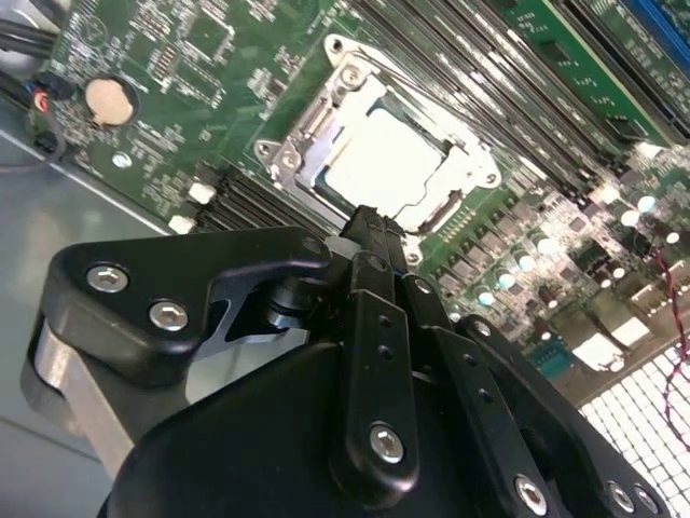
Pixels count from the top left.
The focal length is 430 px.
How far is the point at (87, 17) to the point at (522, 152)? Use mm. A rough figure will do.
198 millimetres

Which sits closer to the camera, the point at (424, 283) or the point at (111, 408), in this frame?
The point at (111, 408)

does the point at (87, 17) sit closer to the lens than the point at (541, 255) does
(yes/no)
Yes

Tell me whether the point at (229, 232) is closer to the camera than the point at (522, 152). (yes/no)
Yes

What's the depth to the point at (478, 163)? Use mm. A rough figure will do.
201 millimetres

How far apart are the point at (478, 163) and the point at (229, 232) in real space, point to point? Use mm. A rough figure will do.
142 millimetres

